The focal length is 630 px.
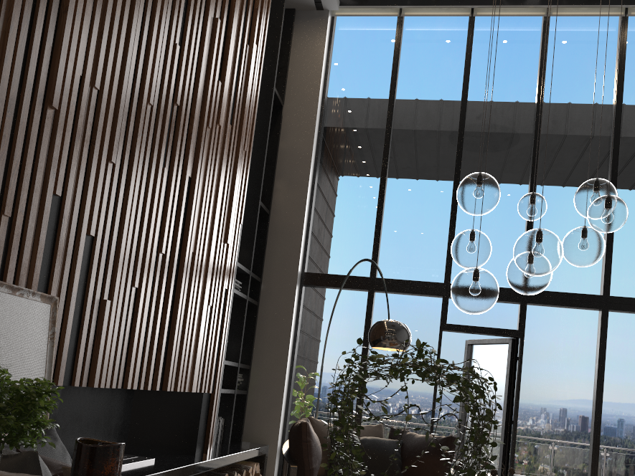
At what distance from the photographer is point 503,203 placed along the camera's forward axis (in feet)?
24.3

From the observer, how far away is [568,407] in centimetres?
668

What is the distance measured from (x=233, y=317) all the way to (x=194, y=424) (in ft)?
5.68

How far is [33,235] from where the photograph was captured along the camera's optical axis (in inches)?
120

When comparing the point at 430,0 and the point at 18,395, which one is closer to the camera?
the point at 18,395

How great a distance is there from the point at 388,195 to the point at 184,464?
4230 mm

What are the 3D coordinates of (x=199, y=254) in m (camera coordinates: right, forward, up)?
(-0.95, 5.05, -0.13)

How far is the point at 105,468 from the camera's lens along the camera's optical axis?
1336mm

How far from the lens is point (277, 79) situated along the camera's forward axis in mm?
7980

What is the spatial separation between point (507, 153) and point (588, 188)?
428 centimetres

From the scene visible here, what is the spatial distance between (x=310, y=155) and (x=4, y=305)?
5.23m

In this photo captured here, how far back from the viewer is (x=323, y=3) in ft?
26.3

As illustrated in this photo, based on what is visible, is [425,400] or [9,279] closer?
[9,279]

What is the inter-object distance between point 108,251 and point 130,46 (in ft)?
3.94

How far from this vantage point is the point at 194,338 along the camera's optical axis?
16.4ft

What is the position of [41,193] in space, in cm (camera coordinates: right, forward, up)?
(-134, 313, 21)

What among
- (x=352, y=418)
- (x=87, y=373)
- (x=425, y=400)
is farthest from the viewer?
(x=425, y=400)

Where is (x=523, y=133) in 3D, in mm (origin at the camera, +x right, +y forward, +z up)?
(2408, 7575, 1203)

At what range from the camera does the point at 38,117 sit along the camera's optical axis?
3.07 m

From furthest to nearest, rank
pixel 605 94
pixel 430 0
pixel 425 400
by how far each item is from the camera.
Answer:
pixel 430 0
pixel 605 94
pixel 425 400

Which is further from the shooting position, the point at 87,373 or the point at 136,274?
the point at 136,274

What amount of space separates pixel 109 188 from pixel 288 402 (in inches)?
163

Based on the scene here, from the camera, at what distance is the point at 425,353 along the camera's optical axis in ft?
4.30
